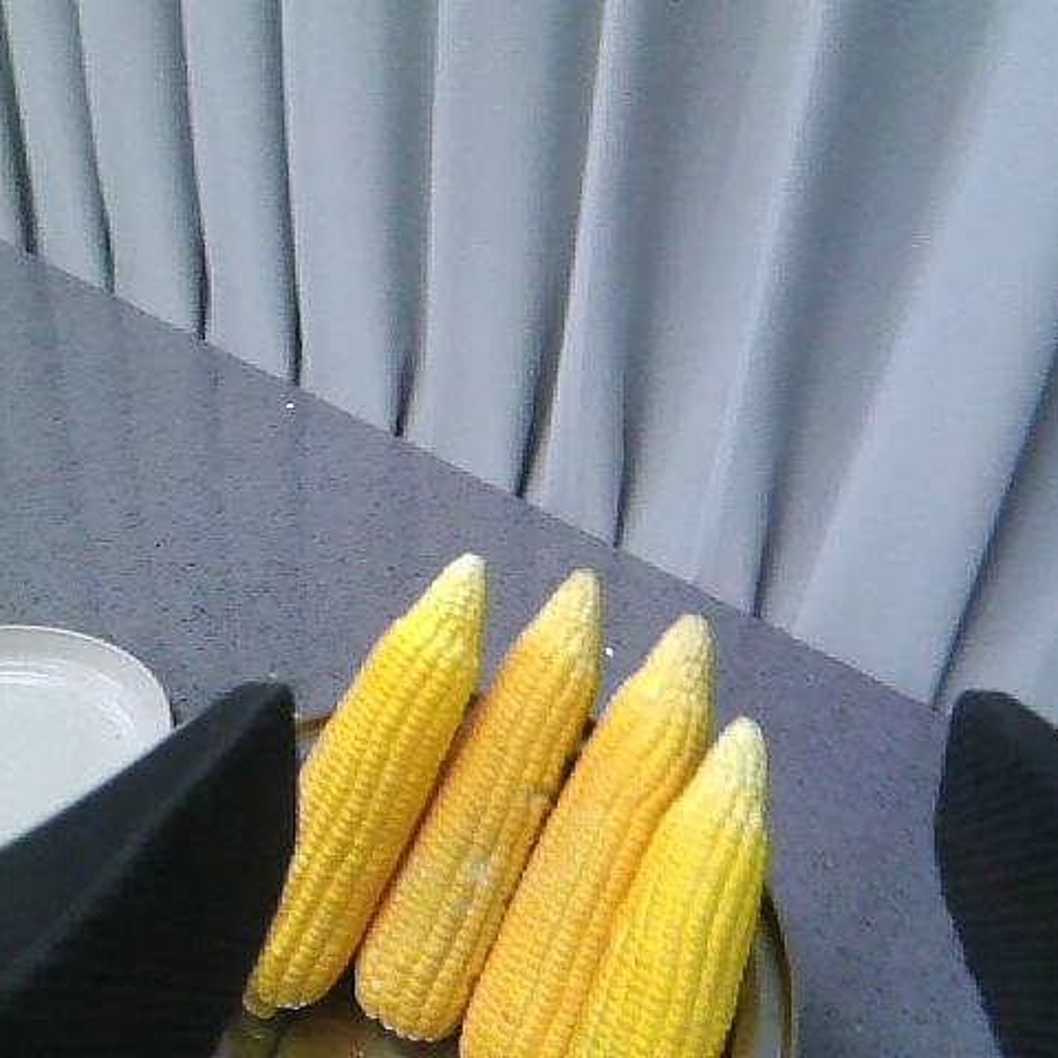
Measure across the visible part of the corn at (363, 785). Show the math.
Physical span ≈ 17.9 cm
Opposite edges: (257, 1011), (471, 557)
Apparent span = √((471 - 257)² + (1011 - 557)²) = 502 px
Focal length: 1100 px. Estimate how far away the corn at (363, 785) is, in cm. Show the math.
Distance = focal length × physical span / apparent span = 1100 × 17.9 / 502 = 39.2 cm
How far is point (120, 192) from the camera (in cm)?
100.0
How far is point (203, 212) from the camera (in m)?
0.944
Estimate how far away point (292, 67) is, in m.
0.811
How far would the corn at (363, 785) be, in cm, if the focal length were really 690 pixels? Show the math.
Distance = focal length × physical span / apparent span = 690 × 17.9 / 502 = 24.6 cm
